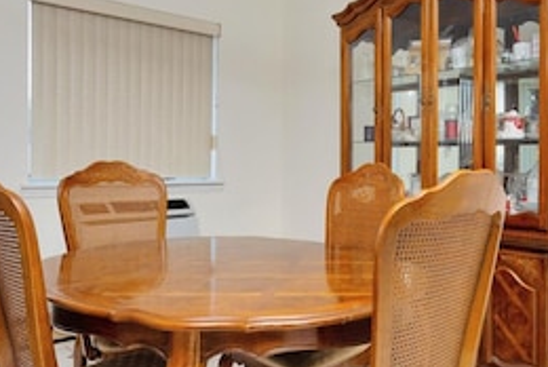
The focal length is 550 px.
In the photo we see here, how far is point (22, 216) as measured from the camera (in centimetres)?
132

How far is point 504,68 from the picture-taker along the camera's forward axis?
2337 mm

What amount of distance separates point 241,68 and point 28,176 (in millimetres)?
1562

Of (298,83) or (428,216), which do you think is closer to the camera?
(428,216)

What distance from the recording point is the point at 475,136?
2404 millimetres

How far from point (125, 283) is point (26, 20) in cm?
243

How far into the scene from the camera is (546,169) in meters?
2.14

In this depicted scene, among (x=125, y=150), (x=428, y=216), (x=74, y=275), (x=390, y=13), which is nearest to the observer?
(x=428, y=216)

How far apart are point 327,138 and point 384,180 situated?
1790mm

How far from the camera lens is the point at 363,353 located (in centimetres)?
192

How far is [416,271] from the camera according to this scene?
3.59ft

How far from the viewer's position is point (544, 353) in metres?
2.12

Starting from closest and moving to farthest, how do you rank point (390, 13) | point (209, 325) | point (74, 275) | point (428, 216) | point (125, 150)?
point (428, 216) → point (209, 325) → point (74, 275) → point (390, 13) → point (125, 150)

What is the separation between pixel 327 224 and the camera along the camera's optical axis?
2.54 metres

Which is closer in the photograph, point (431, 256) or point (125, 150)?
point (431, 256)

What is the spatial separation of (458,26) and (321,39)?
1.74m

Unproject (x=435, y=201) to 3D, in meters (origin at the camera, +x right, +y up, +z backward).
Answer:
(0.32, -0.04, -1.04)

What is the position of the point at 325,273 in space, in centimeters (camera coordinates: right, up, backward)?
(18, -28, -174)

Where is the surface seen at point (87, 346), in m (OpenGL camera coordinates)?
(-0.71, -0.66, -2.52)

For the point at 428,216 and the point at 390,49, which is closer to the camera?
the point at 428,216

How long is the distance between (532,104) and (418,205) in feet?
5.13

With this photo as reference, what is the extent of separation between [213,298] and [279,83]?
126 inches

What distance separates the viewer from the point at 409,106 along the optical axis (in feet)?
9.08
